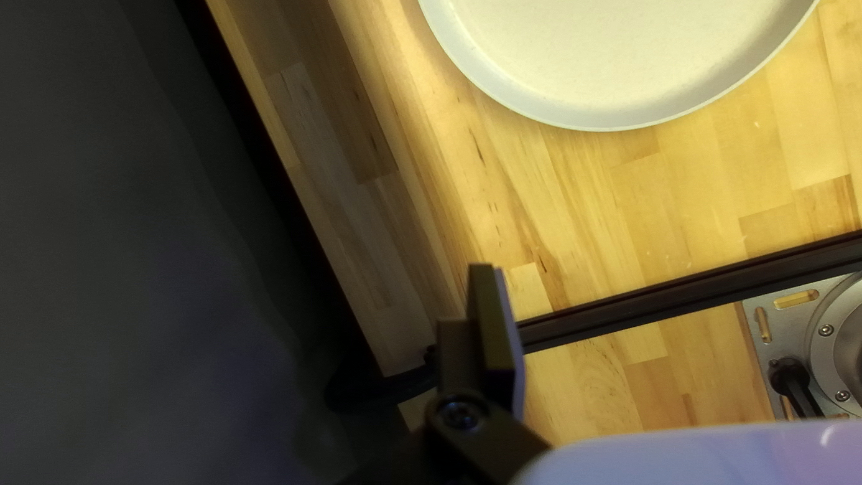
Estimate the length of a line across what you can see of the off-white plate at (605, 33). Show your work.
Physical span ≈ 21.4 cm
Edge pixels: (435, 36), (791, 36)
Span in pixels = 791 - 435 = 356 px
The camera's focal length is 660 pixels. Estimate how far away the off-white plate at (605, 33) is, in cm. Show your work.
Distance from the camera = focal length · physical span / span in pixels = 660 · 21.4 / 356 = 39.7 cm
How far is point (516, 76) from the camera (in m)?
0.439
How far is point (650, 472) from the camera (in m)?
0.073
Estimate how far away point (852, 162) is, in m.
0.420
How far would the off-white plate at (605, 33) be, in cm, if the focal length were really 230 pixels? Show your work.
Distance from the camera = focal length · physical span / span in pixels = 230 · 21.4 / 356 = 13.8 cm
